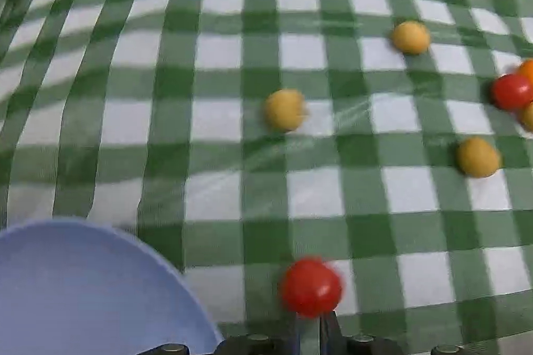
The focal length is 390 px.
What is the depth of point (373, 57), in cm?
27.3
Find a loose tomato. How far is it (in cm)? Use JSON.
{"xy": [511, 92], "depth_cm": 26.0}
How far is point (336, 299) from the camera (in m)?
0.190
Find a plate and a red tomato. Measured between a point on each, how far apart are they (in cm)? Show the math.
Plate: at (59, 284), depth ≈ 18.0 cm
Red tomato: at (311, 294), depth ≈ 18.7 cm
Gap across the image ≈ 13.9 cm
Depth gap = 18.7 - 18.0 = 0.7 cm
Total distance = sqrt(gap across the image^2 + depth gap^2) = sqrt(13.9^2 + 0.7^2) = 13.9 cm
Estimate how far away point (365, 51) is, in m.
0.273
